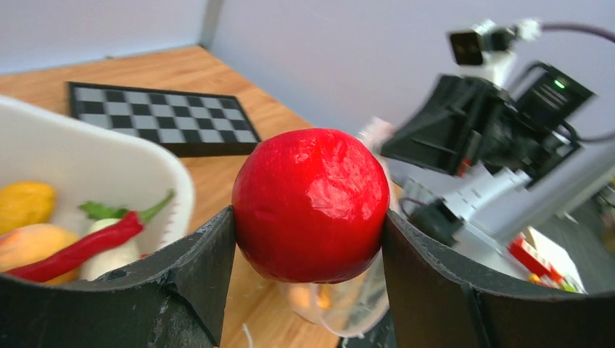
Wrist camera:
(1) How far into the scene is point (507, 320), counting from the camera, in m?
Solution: Approx. 0.053 m
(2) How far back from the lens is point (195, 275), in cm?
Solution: Approx. 8.6 cm
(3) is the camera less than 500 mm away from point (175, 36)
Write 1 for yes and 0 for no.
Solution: 0
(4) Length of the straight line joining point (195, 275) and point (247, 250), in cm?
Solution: Approx. 4.5 cm
